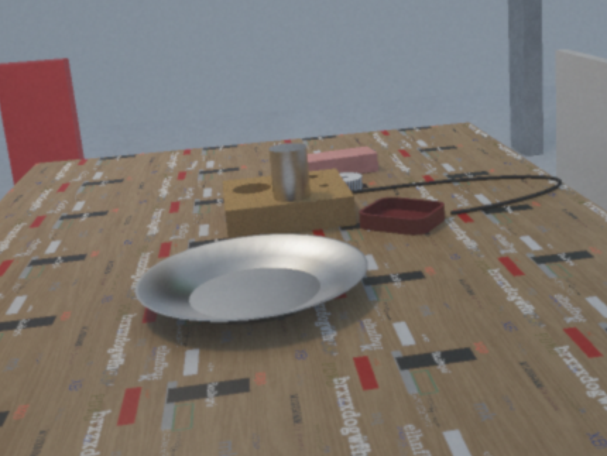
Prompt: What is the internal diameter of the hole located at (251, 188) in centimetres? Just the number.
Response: 5

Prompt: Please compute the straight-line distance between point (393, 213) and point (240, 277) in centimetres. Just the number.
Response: 23

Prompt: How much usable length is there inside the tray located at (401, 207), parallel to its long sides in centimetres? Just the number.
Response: 8

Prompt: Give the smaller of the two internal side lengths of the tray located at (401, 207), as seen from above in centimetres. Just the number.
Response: 6

